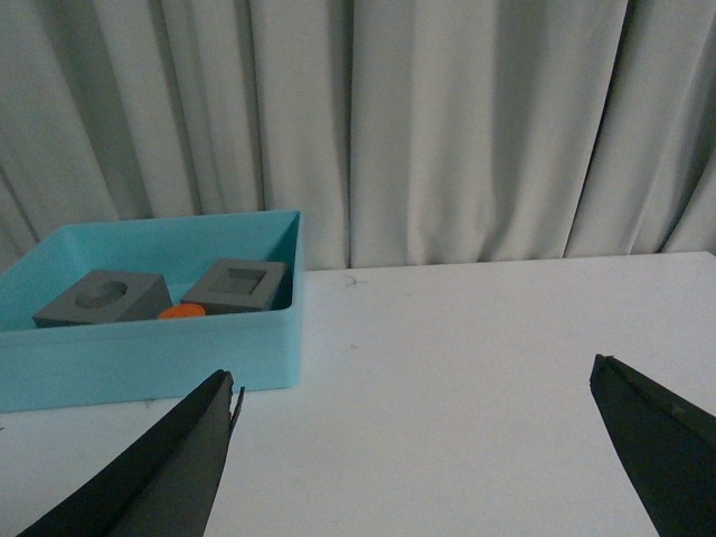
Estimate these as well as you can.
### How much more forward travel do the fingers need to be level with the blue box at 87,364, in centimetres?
23.3

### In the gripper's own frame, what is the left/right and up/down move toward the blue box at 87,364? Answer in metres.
left: 0.258; down: 0.206

